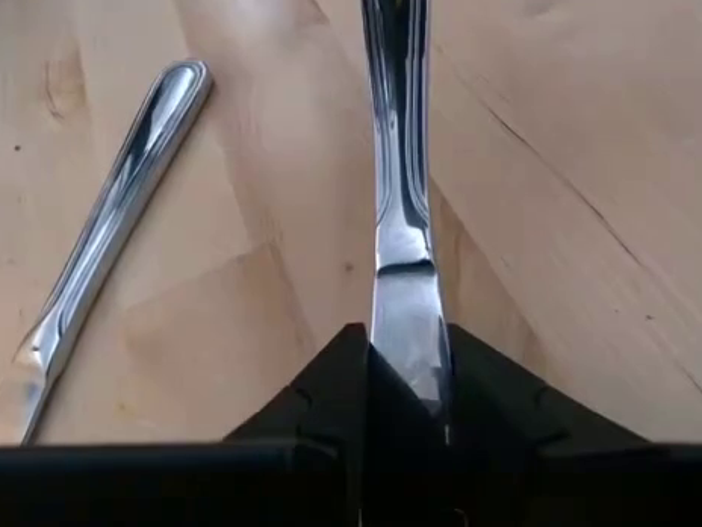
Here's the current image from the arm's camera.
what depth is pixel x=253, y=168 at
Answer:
15.3 cm
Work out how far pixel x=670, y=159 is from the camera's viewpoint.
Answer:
12.6 cm
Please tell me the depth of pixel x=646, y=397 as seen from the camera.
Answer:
10.1 cm
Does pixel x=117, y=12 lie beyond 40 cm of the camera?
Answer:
no
